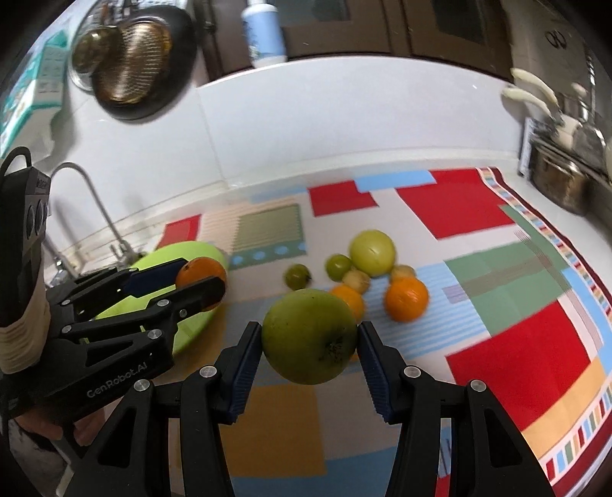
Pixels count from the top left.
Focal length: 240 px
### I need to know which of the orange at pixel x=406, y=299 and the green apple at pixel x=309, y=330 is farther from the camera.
the orange

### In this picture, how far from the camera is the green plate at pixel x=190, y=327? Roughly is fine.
22cm

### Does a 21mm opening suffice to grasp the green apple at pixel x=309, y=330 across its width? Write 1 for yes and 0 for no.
0

